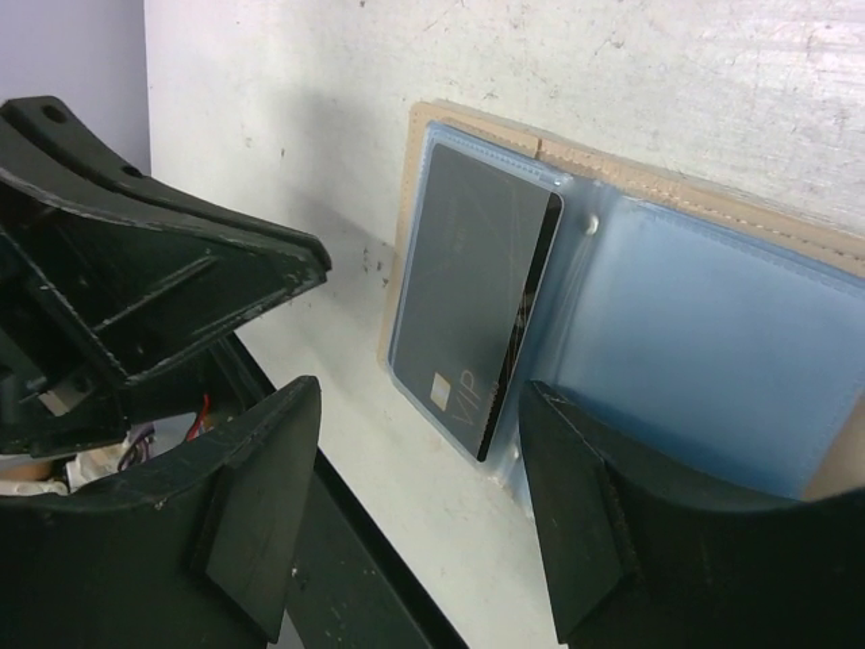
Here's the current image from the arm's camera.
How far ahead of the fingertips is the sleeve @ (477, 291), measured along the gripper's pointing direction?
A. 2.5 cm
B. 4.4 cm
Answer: A
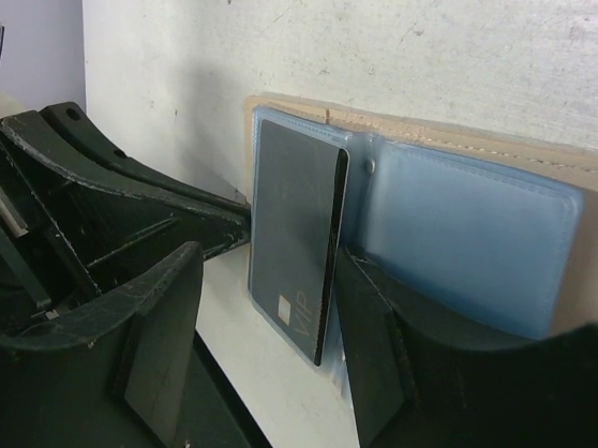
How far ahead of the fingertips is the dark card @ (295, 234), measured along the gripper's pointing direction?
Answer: 1.3 cm
